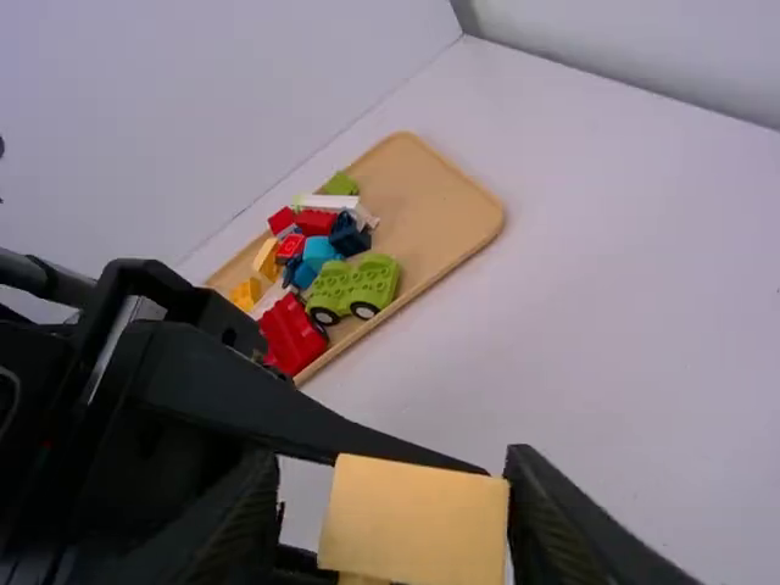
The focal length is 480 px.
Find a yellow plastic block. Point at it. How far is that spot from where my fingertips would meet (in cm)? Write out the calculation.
Where the fingertips would meet: pixel (394, 473), depth ≈ 9.5 cm
Yellow plastic block: pixel (416, 524), depth ≈ 8.3 cm
Ahead = object depth - fingertip depth = 8.3 - 9.5 = -1.2 cm
Right of the fingertips ≈ 0.4 cm
Down from the fingertips ≈ 0.5 cm
Total distance = sqrt(ahead^2 + right^2 + down^2) = sqrt((-1.2)^2 + 0.4^2 + 0.5^2) = 1.4 cm
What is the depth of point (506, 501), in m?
0.08
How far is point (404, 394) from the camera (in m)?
0.38
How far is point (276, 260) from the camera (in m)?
0.56
